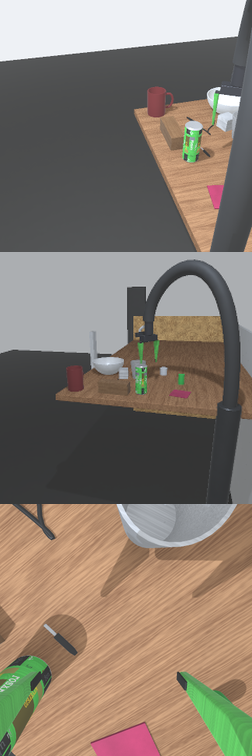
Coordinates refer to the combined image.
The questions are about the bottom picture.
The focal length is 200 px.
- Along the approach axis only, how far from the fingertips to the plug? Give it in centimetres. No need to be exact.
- 11 cm
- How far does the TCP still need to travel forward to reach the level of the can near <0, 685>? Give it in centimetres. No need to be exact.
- 4 cm
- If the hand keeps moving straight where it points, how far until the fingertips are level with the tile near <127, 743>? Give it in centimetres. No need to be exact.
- 12 cm
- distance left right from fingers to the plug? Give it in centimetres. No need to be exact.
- left by 6 cm
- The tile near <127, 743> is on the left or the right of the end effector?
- right
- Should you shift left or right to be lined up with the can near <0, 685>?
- left
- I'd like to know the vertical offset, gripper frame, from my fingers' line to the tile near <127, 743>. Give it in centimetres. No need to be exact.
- down by 16 cm
